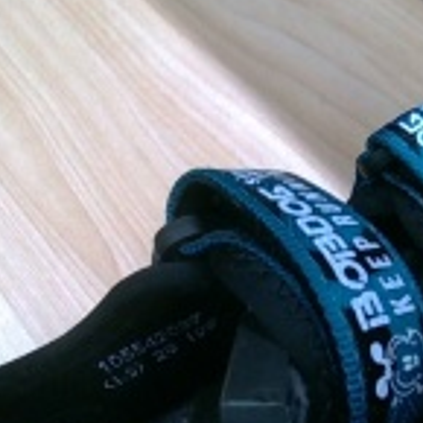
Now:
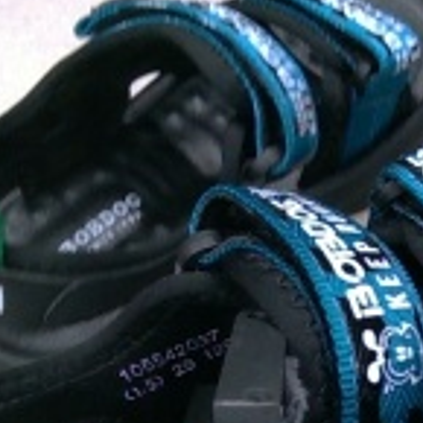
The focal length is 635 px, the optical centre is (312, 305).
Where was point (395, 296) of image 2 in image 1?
moved
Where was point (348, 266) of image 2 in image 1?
moved
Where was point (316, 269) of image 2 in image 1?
moved
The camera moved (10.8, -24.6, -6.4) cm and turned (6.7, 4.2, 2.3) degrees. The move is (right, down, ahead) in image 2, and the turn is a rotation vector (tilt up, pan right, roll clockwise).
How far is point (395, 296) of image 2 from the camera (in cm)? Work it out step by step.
Same point in image 1: it moved, so can't triangulate
Estimated depth ≈ 9.4 cm
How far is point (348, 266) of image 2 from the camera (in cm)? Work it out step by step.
Same point in image 1: it moved, so can't triangulate
Estimated depth ≈ 9.4 cm
